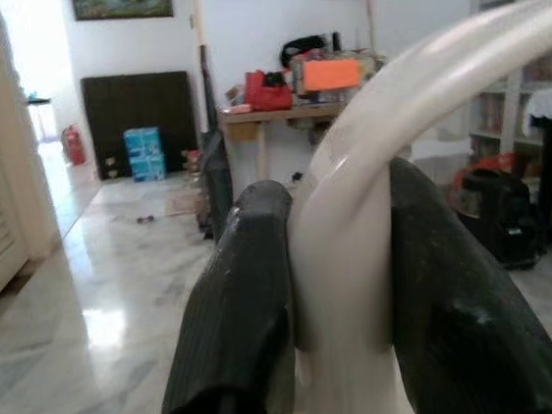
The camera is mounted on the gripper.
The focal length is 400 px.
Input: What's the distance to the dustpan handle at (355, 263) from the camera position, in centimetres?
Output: 6.6 cm
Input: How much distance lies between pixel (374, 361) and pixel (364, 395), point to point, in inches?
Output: 0.4 in
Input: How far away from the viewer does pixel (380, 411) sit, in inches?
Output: 3.3 in
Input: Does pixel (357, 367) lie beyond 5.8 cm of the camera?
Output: yes
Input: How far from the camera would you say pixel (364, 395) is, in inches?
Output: 3.2 in
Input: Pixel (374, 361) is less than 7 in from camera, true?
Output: yes
